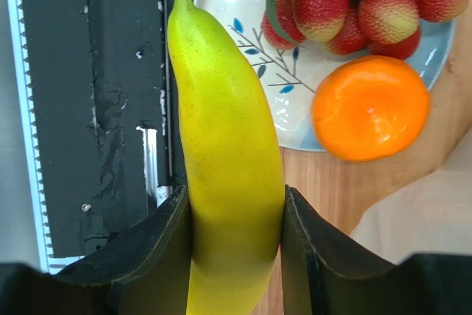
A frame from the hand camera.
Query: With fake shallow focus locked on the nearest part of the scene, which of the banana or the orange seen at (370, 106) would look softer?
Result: The orange.
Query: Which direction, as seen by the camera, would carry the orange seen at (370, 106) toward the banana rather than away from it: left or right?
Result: Left.
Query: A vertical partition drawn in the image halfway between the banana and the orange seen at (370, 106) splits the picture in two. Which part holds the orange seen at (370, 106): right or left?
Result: Right.
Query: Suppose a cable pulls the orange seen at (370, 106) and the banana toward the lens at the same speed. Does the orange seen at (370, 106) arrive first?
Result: No.
